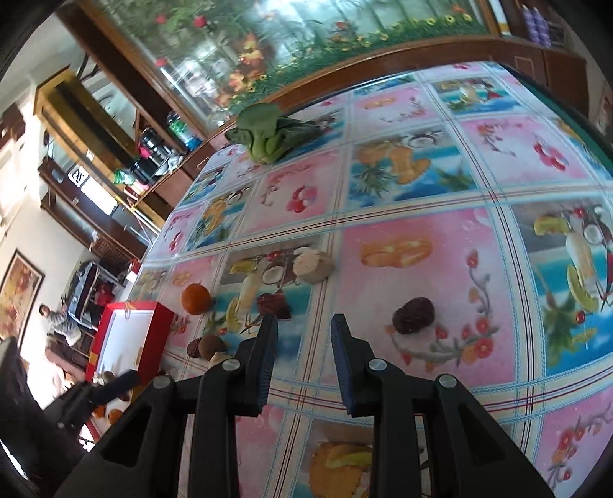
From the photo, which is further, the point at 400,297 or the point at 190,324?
the point at 190,324

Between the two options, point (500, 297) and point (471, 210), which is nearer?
point (500, 297)

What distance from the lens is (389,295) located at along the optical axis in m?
0.147

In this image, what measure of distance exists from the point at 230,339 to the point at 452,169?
0.255 meters

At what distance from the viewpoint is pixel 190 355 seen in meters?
0.194

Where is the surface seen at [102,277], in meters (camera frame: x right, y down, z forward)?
(-3.272, 0.295, 2.792)

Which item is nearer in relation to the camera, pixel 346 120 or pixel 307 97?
pixel 346 120

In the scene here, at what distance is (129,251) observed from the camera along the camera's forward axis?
9.442 feet

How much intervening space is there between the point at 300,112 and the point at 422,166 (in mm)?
359

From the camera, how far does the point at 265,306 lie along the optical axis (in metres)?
0.179

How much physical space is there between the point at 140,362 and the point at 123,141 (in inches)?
89.46

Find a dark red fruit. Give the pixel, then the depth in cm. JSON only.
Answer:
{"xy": [414, 315], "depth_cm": 11.8}

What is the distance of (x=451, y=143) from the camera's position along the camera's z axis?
19.1 centimetres

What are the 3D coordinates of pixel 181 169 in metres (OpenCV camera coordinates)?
(-0.780, -0.571, 1.284)

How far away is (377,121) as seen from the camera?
28.2cm

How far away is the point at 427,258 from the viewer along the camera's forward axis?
14.6 centimetres

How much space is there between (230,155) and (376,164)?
436 mm

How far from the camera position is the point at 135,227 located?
322.5cm

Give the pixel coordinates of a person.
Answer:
[58, 322]

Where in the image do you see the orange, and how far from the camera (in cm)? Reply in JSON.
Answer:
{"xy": [196, 299], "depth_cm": 22.2}
